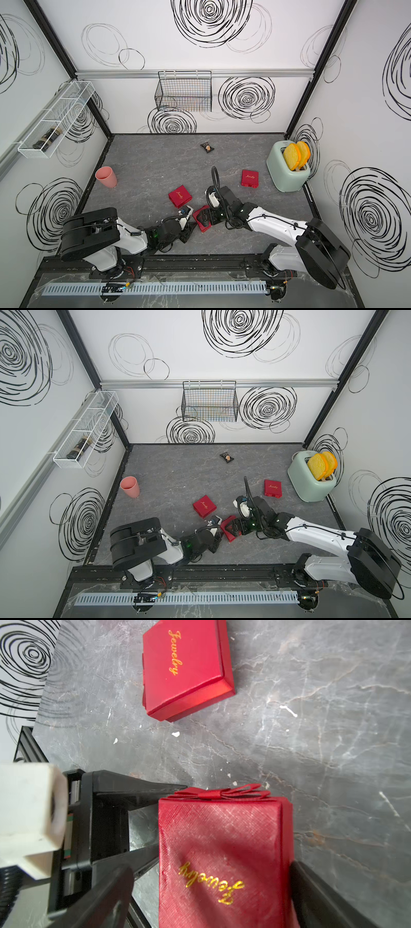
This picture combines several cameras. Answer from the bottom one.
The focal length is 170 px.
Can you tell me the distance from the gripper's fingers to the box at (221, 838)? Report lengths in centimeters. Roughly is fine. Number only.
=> 2
